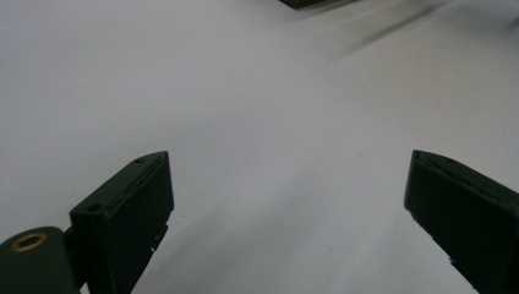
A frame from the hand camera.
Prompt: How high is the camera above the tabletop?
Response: The camera is at 124 mm.

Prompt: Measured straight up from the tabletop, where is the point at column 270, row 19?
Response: Its height is 0 mm.

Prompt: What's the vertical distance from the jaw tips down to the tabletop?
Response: The tips are 34 mm up.

